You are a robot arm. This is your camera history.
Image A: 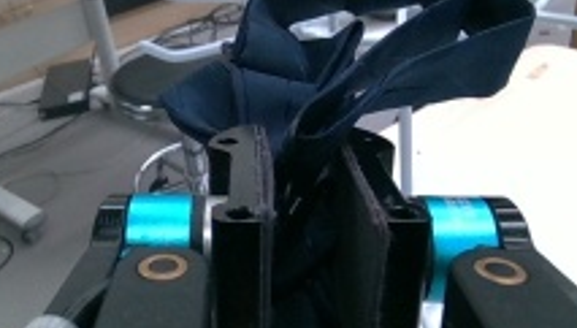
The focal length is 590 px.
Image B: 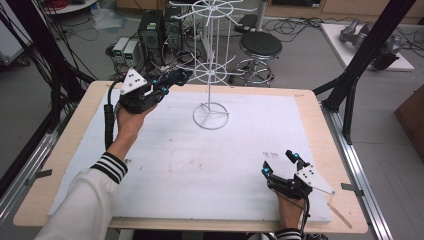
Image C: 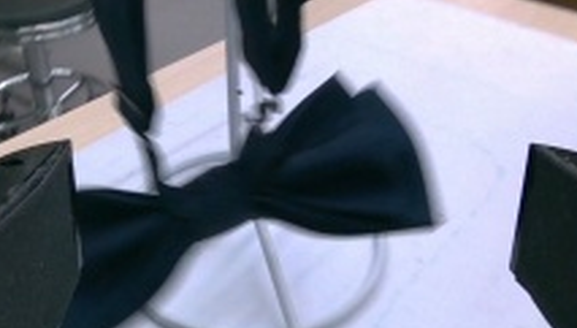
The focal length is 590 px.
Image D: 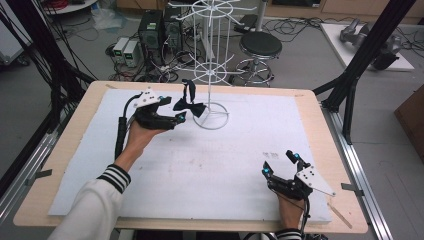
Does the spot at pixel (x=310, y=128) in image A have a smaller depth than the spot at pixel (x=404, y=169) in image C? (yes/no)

yes

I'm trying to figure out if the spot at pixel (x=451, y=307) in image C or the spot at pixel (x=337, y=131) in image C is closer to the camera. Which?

spot at pixel (x=337, y=131) in image C

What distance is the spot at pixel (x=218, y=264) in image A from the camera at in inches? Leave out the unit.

3.1

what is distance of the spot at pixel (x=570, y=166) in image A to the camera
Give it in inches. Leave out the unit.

18.6

